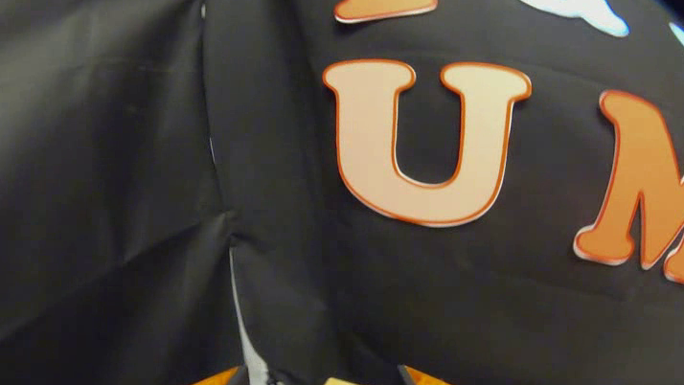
please estimate depth for the point at (231, 239)
Measure in centimetres. Just the number.
=> 73.0
Say whether the point at (143, 338) is located less than 100 centimeters from the camera that shot this. (yes/no)
=> Yes
Which of the two, the point at (147, 131) or the point at (93, 290), is further from the camera?
=> point at (147, 131)
Along the viewing direction, how far away is the cloth at pixel (73, 192), in centimetres? Just the number.
=> 35.8
Seen from the camera, which is farther off, the point at (550, 292) or the point at (207, 220)?
=> point at (207, 220)
Report the depth value at the point at (244, 357). Measure in centimetres. Just the number.
=> 83.0
